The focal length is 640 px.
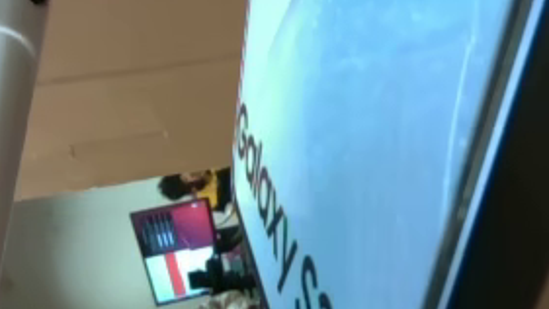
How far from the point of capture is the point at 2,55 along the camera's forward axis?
7.12 inches

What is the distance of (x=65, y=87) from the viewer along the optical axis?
0.93 m

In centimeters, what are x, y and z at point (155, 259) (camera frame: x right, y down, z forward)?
(-67.5, 60.4, 366.8)

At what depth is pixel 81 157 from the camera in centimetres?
99.6

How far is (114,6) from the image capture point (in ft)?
2.87

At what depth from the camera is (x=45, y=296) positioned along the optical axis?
386.3 cm

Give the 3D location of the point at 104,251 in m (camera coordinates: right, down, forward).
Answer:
(-0.996, 0.578, 3.809)

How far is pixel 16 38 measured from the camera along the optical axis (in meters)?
0.18

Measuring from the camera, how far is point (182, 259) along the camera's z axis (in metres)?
3.66

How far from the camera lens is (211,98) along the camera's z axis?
942 mm

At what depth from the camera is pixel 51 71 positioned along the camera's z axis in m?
0.92

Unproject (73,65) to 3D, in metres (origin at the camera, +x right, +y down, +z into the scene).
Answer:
(-0.274, -0.120, 0.920)
